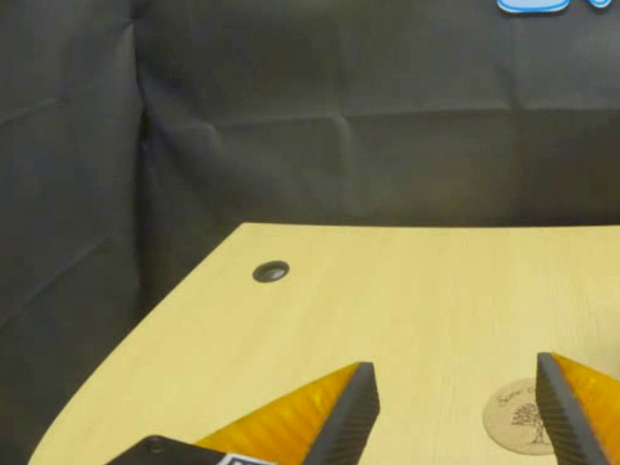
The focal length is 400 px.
1. Distance of the spot at (389, 185) from the lens? A rough figure will do.
72cm.
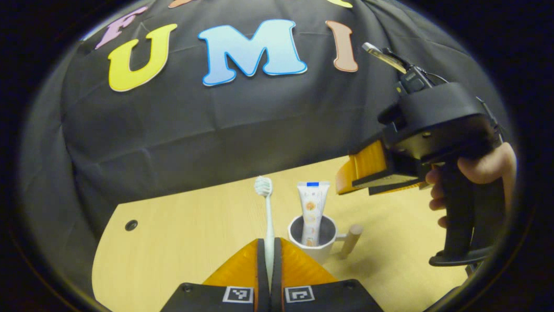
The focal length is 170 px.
2. Distance of the spot at (209, 103) from the lens? A rough figure will do.
54cm.
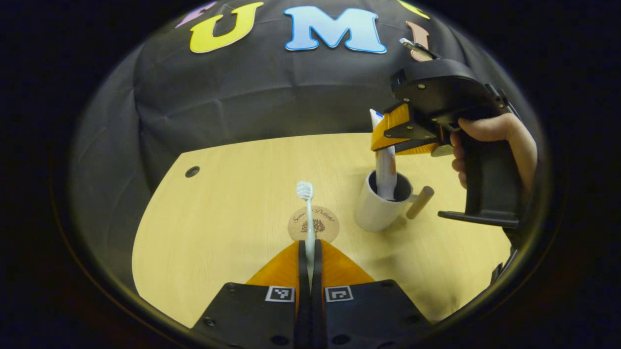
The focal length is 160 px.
3. Distance of the spot at (222, 160) from the lens? A rough figure will do.
48cm.
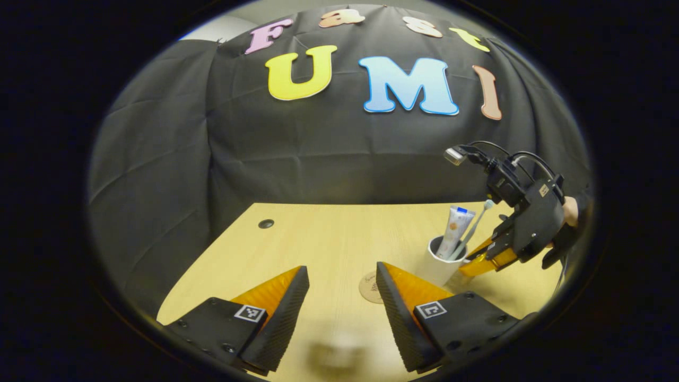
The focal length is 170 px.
4. Distance of the spot at (211, 209) from the lens? A rough figure will do.
73cm.
